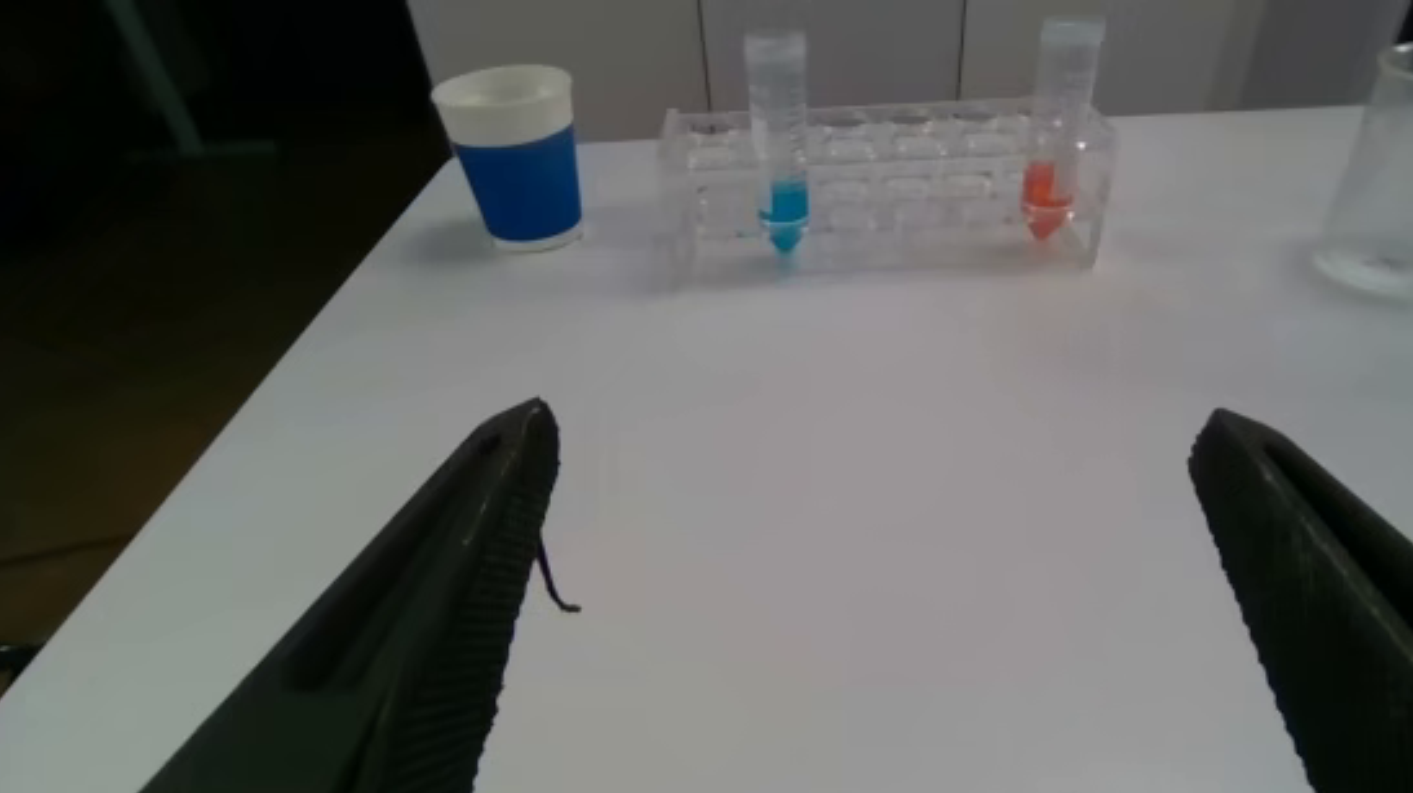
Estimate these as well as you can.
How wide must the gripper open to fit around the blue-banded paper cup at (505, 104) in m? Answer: Maybe 0.06 m.
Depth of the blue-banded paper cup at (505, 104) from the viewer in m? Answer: Depth: 0.44 m.
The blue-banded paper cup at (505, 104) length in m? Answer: Around 0.10 m long.
